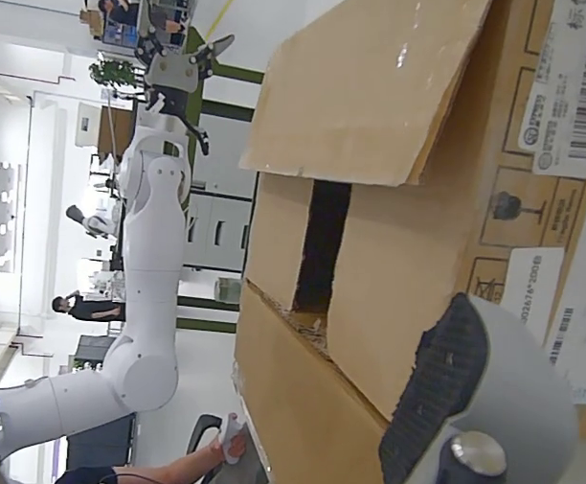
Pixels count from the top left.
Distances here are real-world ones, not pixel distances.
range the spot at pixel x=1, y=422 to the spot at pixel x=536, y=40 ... 67.5 centimeters
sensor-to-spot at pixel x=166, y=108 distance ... 66.9 centimeters
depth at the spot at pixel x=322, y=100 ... 32.5 centimeters
